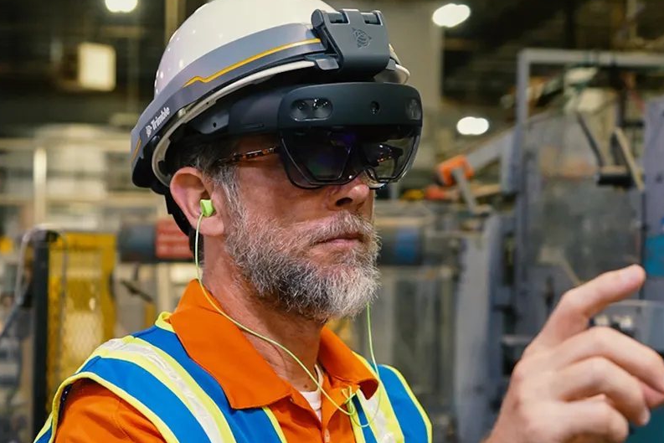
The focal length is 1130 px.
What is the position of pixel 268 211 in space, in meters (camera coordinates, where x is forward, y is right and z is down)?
(1.52, -0.09, -0.01)

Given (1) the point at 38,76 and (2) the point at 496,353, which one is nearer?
(2) the point at 496,353

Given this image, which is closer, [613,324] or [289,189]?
[289,189]

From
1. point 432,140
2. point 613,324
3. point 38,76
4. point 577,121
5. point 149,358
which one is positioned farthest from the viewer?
point 38,76

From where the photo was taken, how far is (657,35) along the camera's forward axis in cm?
2050

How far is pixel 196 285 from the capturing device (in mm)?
1586

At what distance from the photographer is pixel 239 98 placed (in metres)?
1.52

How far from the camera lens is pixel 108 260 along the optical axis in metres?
3.96

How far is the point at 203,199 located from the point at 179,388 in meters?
0.33

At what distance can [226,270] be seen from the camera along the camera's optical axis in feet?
5.19

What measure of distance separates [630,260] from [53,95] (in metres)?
16.2

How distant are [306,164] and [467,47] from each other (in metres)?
21.1

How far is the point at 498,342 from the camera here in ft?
17.8

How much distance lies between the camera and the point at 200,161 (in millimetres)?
1599

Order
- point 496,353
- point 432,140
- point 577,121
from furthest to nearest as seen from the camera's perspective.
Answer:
point 432,140 → point 496,353 → point 577,121

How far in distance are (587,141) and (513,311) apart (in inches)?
43.4

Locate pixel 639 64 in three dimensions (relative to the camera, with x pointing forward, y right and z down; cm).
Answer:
(517, 140, -71)

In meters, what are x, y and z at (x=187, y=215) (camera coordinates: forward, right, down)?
(1.63, -0.21, -0.01)

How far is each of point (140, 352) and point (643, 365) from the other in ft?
2.19

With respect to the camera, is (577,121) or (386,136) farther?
(577,121)

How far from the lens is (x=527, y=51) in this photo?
5.11m

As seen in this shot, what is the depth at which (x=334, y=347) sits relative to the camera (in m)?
1.68

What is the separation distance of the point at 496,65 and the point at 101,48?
38.8 ft
